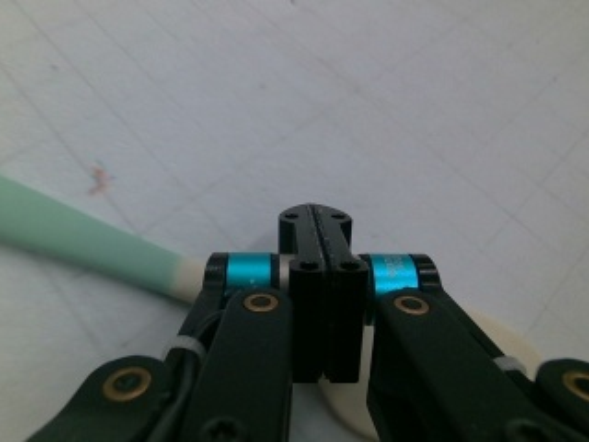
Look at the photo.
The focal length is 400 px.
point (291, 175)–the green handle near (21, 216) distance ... 3 inches.
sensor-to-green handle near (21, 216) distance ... 4 inches.
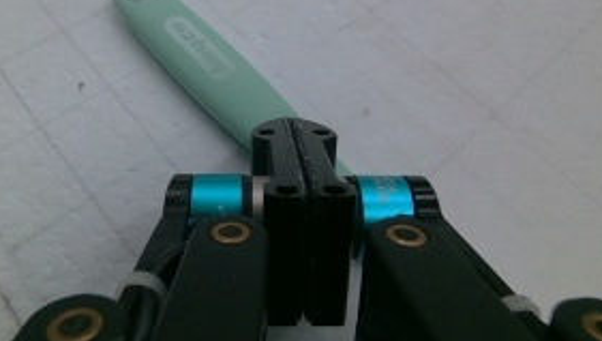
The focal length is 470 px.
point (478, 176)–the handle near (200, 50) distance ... 3 inches.
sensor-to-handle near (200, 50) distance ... 5 inches.
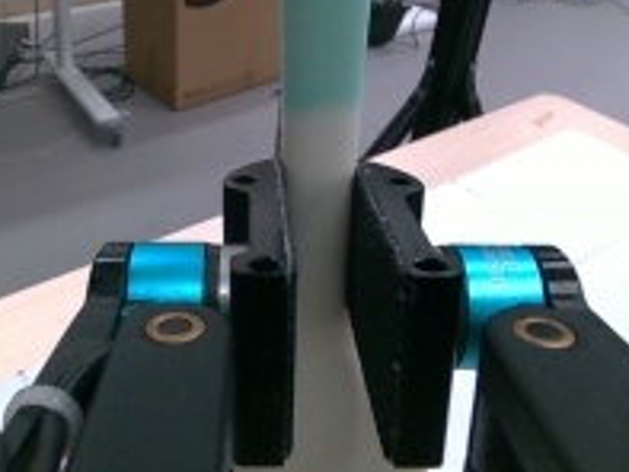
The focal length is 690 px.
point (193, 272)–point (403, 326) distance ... 1 inch.
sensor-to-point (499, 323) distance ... 3 inches.
